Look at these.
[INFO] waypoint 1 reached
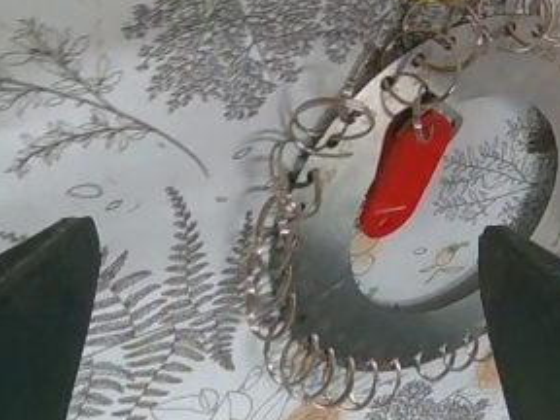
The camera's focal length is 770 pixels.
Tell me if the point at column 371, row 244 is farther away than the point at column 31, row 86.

Yes

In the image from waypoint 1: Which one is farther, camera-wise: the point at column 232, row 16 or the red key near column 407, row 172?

The red key near column 407, row 172

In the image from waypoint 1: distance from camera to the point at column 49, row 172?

Approximately 18.3 cm

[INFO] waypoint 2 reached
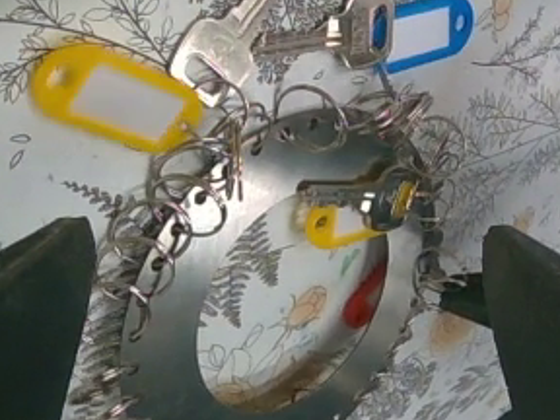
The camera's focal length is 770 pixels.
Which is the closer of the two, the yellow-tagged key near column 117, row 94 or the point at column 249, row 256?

The yellow-tagged key near column 117, row 94

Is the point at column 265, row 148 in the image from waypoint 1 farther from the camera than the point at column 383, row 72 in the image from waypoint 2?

No

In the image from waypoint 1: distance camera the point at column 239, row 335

Approximately 24.7 cm

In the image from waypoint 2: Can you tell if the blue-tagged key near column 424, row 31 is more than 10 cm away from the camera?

Yes

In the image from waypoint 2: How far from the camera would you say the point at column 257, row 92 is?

Approximately 22.5 cm

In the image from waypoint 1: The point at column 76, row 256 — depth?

Approximately 14.1 cm

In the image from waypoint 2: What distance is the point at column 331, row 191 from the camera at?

Approximately 26.0 cm

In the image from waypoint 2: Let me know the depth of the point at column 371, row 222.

Approximately 27.5 cm

